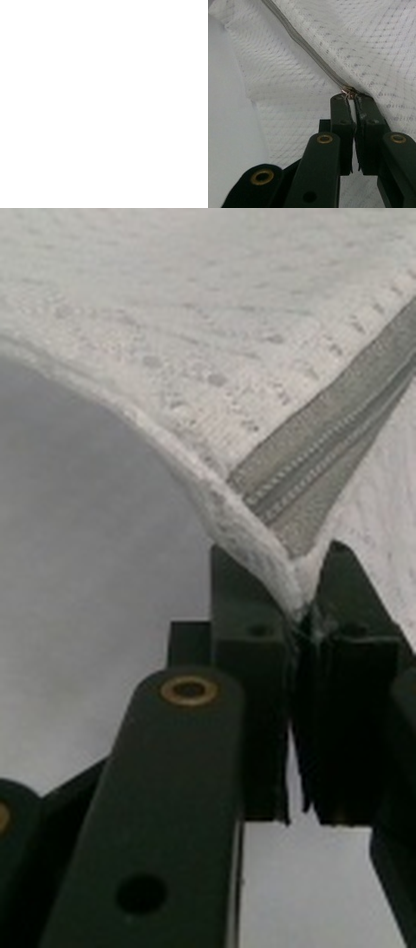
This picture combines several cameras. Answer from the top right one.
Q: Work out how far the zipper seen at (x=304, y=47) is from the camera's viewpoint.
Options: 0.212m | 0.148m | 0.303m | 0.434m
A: 0.148m
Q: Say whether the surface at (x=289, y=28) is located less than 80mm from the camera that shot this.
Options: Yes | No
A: No
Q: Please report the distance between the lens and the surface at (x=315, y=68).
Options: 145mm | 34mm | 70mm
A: 145mm
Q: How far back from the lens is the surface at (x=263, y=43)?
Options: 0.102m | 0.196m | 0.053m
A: 0.196m
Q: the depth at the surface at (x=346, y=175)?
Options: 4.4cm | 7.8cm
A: 7.8cm
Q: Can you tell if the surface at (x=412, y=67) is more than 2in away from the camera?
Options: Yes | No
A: Yes
